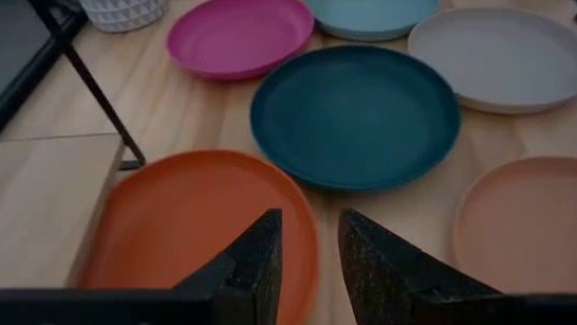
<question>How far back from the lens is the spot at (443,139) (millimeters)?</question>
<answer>Its depth is about 313 millimeters.</answer>
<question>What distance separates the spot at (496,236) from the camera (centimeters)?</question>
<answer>The camera is 26.7 centimeters from the spot at (496,236).</answer>
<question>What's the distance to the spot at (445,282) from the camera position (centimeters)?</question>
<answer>6.2 centimeters or so.</answer>
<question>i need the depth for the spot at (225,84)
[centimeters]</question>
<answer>It's about 41.9 centimeters away.</answer>
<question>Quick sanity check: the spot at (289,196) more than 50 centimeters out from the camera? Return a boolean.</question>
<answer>False</answer>
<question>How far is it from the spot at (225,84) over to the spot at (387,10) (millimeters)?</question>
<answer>Approximately 255 millimeters.</answer>
